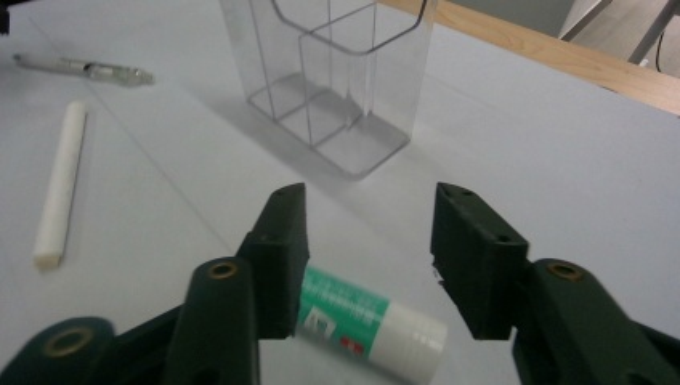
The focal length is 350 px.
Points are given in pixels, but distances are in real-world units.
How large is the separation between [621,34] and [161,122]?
1.973 metres

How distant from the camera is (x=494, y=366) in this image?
0.152 m

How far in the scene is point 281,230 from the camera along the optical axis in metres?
0.079

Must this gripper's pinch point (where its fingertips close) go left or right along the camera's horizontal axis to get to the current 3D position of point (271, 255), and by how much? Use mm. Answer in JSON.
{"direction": "left", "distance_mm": 23}

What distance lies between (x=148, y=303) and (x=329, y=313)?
0.096m

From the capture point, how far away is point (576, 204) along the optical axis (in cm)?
20.6

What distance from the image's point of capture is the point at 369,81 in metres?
0.169

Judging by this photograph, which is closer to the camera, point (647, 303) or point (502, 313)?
point (502, 313)

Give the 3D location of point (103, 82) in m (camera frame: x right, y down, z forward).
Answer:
(-0.205, -0.095, 0.301)

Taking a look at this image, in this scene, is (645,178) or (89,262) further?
(645,178)

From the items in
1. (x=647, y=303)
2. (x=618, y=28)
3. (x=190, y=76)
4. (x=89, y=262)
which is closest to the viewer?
(x=647, y=303)

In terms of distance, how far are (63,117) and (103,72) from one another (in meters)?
0.055

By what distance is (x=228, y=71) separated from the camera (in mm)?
308

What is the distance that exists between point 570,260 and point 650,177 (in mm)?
94

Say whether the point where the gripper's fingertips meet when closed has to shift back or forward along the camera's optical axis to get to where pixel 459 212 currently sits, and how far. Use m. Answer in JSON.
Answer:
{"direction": "back", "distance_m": 0.026}

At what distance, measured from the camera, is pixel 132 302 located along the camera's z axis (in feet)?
0.568

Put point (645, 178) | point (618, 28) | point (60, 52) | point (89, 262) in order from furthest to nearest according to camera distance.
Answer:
point (618, 28), point (60, 52), point (645, 178), point (89, 262)

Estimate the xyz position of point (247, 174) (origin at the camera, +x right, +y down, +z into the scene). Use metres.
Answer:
(-0.060, -0.012, 0.228)

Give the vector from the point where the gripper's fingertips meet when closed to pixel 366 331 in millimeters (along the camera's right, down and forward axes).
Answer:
(2, 49, 27)

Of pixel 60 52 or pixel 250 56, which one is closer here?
pixel 250 56

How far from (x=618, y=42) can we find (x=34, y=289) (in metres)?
2.003

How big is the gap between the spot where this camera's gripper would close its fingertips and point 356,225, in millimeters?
89

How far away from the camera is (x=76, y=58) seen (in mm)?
326

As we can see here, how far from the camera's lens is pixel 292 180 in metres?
0.224

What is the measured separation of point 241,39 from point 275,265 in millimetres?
198

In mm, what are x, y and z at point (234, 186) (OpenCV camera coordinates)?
(-66, -3, 221)

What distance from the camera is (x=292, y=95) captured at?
0.714 feet
